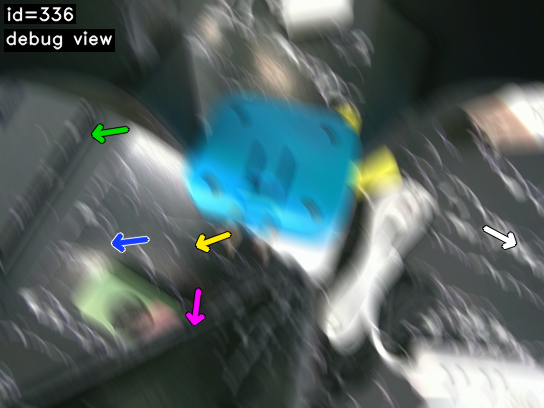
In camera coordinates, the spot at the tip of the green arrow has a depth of 318 mm.
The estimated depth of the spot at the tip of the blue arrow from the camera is 327 mm.
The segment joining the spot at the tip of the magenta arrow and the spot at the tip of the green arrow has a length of 295 mm.
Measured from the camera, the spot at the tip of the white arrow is 371 mm away.
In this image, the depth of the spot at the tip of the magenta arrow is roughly 84 mm.
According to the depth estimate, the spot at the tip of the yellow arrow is 336 mm from the camera.
